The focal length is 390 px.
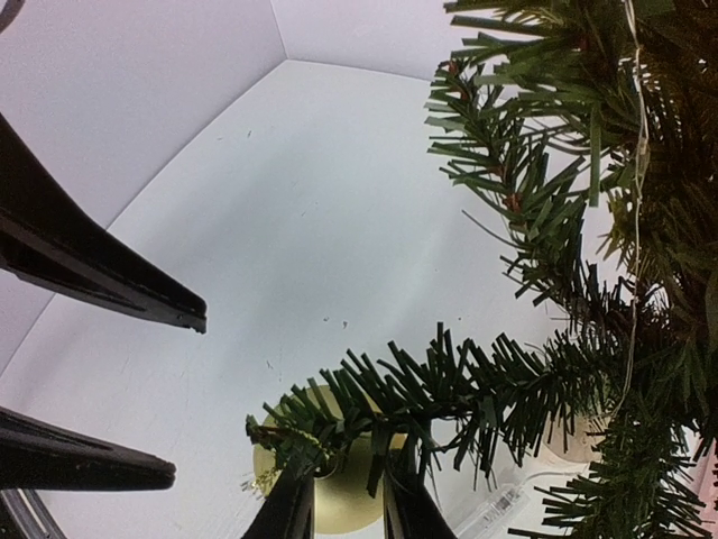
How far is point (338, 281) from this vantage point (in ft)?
1.131

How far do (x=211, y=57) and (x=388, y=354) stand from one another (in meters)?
0.477

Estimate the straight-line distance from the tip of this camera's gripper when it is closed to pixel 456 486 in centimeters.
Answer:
19.2

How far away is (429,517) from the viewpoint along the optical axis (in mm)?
62

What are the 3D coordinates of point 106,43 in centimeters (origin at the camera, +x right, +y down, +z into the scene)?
(-28.9, -26.7, 33.6)

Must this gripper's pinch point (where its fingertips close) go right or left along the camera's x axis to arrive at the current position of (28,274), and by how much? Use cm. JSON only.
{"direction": "left", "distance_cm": 8.9}

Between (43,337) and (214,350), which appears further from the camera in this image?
(43,337)

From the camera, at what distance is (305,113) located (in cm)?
49.3

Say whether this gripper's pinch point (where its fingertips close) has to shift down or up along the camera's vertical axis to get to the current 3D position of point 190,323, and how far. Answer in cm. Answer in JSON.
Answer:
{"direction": "up", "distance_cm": 3.9}

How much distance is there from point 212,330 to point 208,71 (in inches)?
15.15

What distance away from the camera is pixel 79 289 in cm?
8.3

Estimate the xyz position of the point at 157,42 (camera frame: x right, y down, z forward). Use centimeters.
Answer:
(-24.9, -29.3, 39.4)

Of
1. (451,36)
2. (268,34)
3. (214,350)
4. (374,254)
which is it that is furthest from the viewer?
(268,34)

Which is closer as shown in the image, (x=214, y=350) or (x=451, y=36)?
(x=214, y=350)

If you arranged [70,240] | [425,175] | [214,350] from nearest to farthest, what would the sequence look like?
[70,240], [214,350], [425,175]

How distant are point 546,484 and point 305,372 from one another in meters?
0.208

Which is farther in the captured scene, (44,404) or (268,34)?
(268,34)

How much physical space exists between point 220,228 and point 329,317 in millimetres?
169

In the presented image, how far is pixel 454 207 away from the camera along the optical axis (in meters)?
0.369

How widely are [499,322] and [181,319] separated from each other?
0.269 metres

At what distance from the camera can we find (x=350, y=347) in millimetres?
309

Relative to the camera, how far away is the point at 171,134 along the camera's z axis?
1.572 ft

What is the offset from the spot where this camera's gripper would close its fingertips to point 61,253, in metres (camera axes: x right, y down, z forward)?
(-0.056, -0.055, -0.032)

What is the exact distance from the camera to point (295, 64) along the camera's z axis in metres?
0.584

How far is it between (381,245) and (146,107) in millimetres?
360

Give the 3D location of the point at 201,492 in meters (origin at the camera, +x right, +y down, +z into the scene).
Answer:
(-0.120, 0.178, 0.259)

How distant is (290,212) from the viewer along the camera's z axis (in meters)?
0.399
